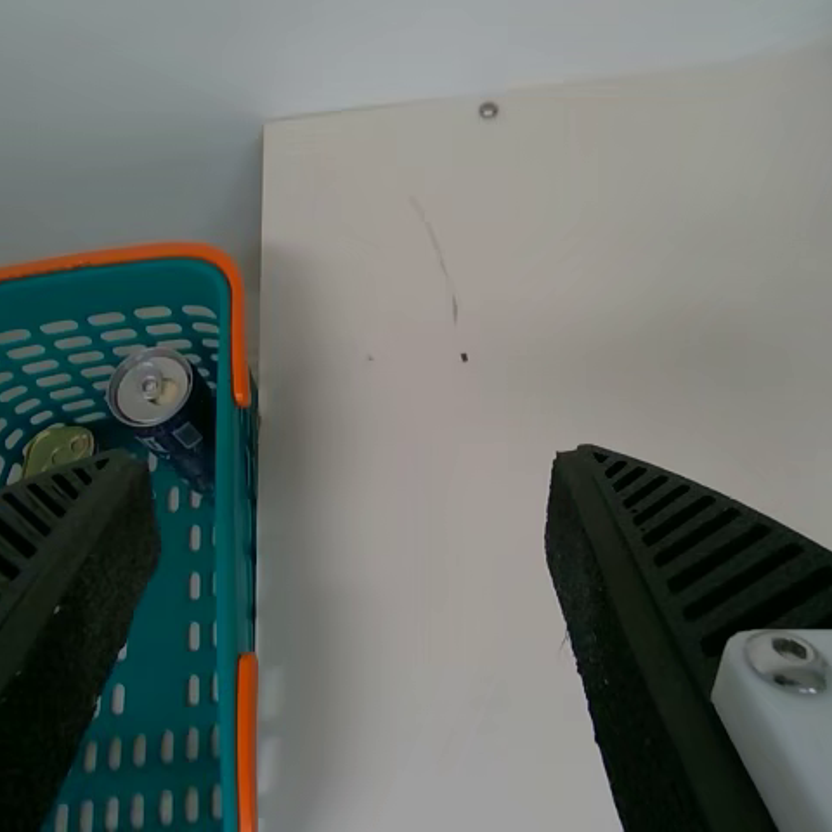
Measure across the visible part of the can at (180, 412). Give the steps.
Physical size: about 5.3 cm
Opposite edges: (147, 446), (207, 386)
Size in the image = sqrt((207 - 147)^2 + (446 - 386)^2) = 85 px
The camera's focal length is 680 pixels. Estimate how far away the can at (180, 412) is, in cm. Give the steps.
Depth = focal length * physical size / size in the image = 680 * 5.3 / 85 = 42.4 cm
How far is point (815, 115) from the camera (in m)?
0.466
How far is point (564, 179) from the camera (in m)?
0.463
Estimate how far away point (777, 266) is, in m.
0.419
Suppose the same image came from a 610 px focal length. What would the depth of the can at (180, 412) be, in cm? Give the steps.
Depth = focal length * physical size / size in the image = 610 * 5.3 / 85 = 38.0 cm
